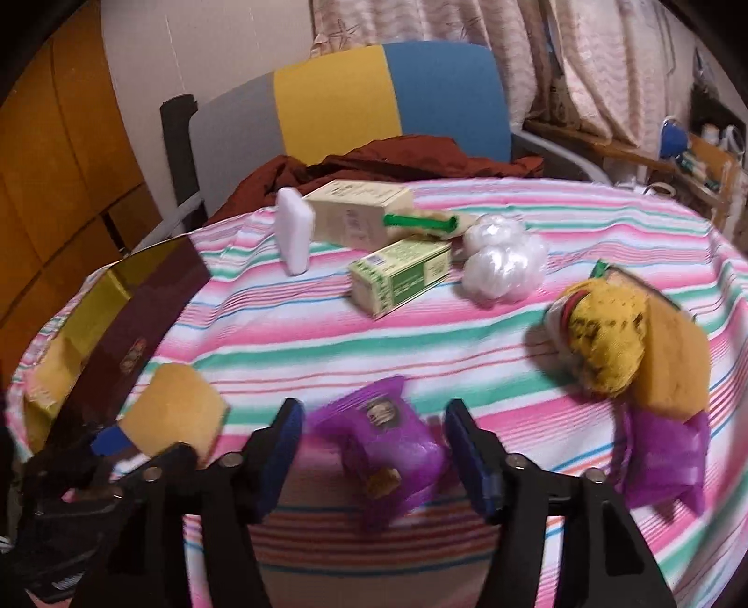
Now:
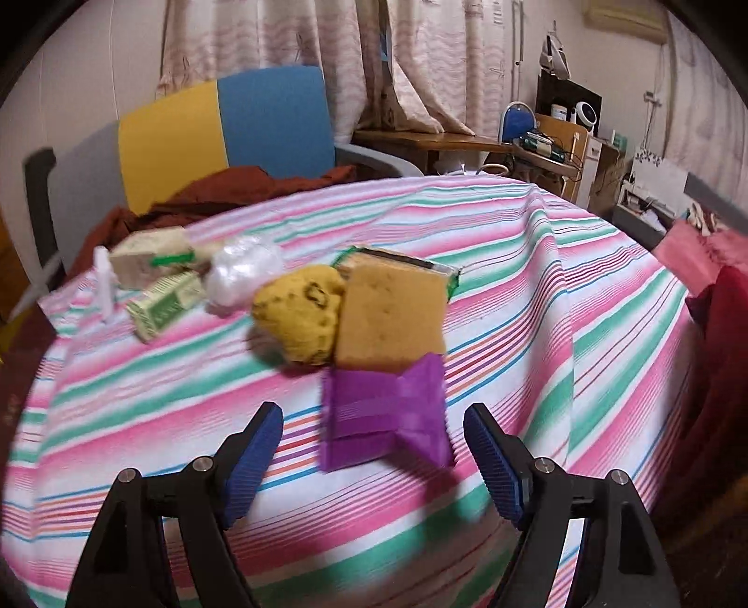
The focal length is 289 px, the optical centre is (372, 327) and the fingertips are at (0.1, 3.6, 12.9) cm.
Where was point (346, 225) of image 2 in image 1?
[577, 229]
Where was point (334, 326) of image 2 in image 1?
[640, 362]
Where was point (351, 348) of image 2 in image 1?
[659, 393]
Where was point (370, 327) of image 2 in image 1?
[670, 373]
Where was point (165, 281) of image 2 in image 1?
[405, 246]
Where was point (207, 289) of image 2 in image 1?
[469, 270]
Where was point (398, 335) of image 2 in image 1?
[686, 386]
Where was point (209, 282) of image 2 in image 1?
[477, 264]
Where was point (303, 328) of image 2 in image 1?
[626, 361]
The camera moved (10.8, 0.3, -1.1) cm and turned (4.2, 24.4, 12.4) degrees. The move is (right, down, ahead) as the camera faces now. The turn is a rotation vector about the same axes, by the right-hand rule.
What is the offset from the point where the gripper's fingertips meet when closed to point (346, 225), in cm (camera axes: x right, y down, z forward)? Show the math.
In image 1: (577, 229)
Lens distortion: too large to triangulate
Depth by eye ~ 32.3 cm
Right of the camera ~ -3.0 cm
Down from the camera ~ -12.0 cm
From the fingertips = (right, down, depth) - fingertips = (-3.0, -12.0, 32.3) - (0.1, 3.6, 12.9) = (-3.1, -15.6, 19.4) cm
Is that point where the fingertips would close? no
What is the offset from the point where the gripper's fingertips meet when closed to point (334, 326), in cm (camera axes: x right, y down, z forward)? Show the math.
In image 1: (640, 362)
Lens distortion: too large to triangulate
Depth by eye ~ 15.6 cm
Right of the camera = (x - centre x) * depth / focal length = (334 - 372) * 15.6 / 289 = -2.1 cm
Down from the camera = (y - centre y) * depth / focal length = (326 - 327) * 15.6 / 289 = -0.1 cm
From the fingertips = (right, down, depth) - fingertips = (-2.1, -0.1, 15.6) - (0.1, 3.6, 12.9) = (-2.2, -3.7, 2.7) cm
Is that point where the fingertips would close? no
